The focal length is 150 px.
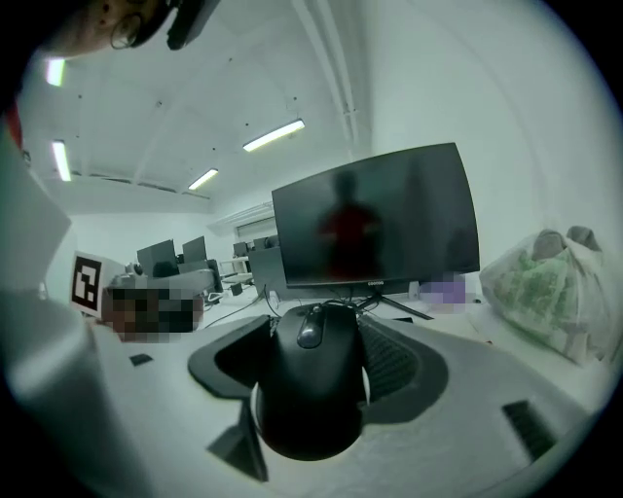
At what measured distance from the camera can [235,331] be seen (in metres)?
0.072

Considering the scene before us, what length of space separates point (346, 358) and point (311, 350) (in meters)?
0.023

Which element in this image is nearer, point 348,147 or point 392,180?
point 392,180

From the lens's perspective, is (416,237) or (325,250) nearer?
(416,237)

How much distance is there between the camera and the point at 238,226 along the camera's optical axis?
5.029m

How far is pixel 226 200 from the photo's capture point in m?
4.431

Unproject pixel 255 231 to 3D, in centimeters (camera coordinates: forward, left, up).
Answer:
(482.6, 198.2, 47.6)

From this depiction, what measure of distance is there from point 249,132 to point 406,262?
145.97 inches

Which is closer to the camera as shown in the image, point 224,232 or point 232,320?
point 232,320

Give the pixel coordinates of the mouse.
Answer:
(313, 400)

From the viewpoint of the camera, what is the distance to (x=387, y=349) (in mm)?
66

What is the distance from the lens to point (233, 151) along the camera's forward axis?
3001 mm

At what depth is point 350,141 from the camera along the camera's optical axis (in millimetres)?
2741

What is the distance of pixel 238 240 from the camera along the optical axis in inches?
202.32

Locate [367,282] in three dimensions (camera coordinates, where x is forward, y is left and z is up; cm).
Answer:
(40.7, -16.0, -11.1)

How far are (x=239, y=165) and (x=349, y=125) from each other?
3.102 metres

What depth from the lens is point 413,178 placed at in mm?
329

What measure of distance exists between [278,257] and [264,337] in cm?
53.7

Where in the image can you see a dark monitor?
(380,219)
